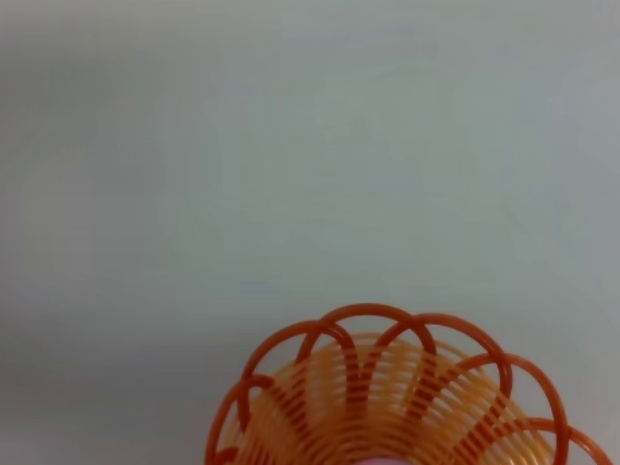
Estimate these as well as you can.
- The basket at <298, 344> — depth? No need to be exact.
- 27 cm
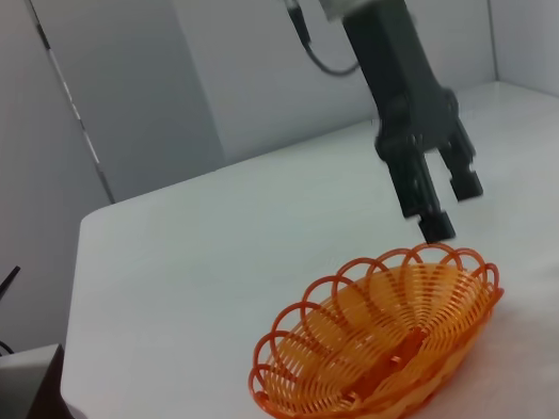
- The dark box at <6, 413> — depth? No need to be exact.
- 82 cm
